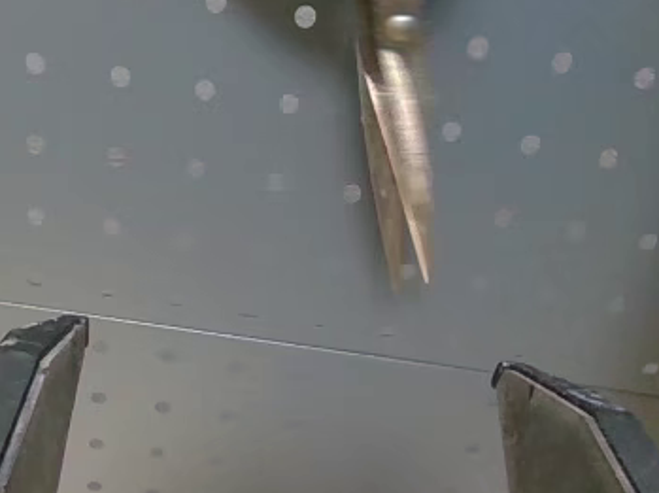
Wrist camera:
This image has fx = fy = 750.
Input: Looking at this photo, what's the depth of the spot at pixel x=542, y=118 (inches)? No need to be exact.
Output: 9 in.
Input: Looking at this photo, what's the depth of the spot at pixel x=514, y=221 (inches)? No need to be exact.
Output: 9 in.
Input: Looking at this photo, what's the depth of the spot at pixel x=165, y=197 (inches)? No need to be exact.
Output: 9 in.
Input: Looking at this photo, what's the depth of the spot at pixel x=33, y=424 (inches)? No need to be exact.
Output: 3 in.
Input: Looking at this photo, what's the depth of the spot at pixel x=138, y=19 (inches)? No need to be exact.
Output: 8 in.
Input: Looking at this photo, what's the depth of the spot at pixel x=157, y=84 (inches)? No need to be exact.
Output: 8 in.
